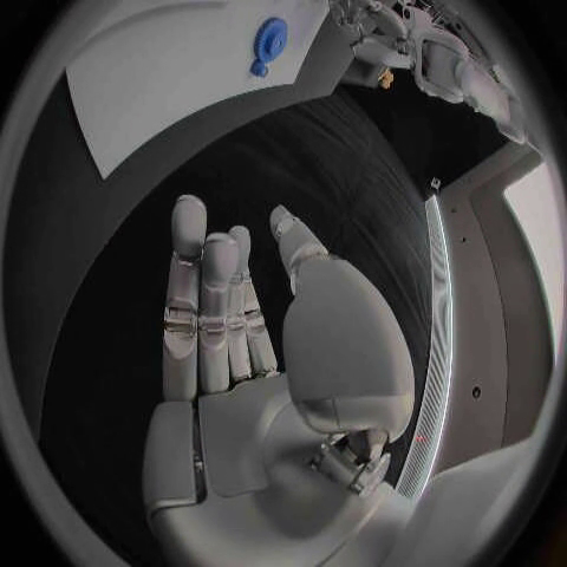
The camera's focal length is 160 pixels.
Tell me the distance between pixel (212, 121) and pixel (156, 156). (in centimeters) Number only.
Answer:
9.7
Tell me if pixel (212, 121) is farther away than pixel (156, 160). Return a boolean.
Answer:
True
What is the distance between the camera and pixel (160, 139)? (in centimeters) Number only.
Answer:
12.9
What's the camera's distance to pixel (204, 119)? (in centimeters) Number only.
Answer:
16.9
How far is pixel (247, 110) from where the picture was taken? (in centimeters) Number only.
Answer:
23.0
What is the depth value of pixel (156, 156)? (in centimeters) Number only.
Answer:
14.1
Work out how far pixel (160, 139) is from pixel (204, 119). (in centimeters) Number only.
Answer:
7.5
